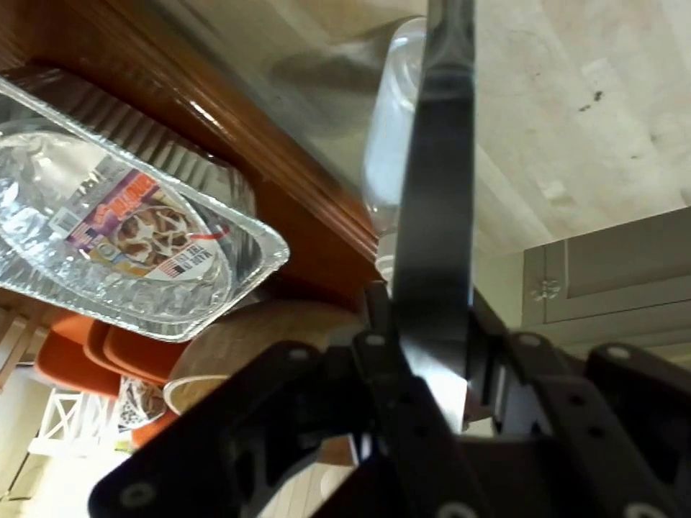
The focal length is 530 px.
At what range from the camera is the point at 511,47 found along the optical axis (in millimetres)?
465

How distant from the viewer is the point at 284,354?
0.118m

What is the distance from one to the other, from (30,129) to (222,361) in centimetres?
23.6

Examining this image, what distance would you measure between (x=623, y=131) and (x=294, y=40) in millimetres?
324

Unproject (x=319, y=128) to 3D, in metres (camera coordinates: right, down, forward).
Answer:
(-0.029, -0.144, 0.581)

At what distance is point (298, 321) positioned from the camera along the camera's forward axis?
489 millimetres

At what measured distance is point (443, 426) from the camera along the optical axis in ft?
0.297

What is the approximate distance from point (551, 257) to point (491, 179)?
63.6cm

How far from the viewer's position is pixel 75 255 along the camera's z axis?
508 millimetres

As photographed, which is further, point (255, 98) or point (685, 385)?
point (255, 98)

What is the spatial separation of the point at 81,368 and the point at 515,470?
273.3 cm

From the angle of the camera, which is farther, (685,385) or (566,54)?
(566,54)

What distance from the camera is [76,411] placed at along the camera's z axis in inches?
112.10

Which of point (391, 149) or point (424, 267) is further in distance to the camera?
point (391, 149)

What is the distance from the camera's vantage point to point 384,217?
38.5 centimetres

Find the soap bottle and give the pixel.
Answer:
[388,144]

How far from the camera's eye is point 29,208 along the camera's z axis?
1.531ft

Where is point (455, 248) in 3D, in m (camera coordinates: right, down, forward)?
(0.028, -0.003, 0.137)
